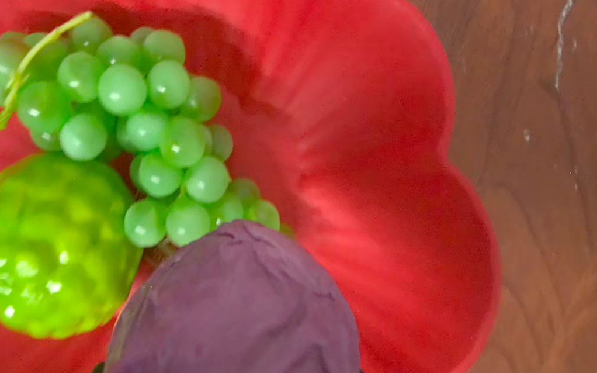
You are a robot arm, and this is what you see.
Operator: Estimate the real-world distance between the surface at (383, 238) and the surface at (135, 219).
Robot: 10.9 centimeters
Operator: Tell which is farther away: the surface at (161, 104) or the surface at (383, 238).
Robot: The surface at (383, 238)
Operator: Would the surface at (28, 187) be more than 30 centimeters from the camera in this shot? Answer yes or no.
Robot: No
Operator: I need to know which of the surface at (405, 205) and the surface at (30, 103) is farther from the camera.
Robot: The surface at (405, 205)
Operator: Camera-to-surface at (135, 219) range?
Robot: 15.6 centimeters
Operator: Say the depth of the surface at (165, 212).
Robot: 15.9 centimeters
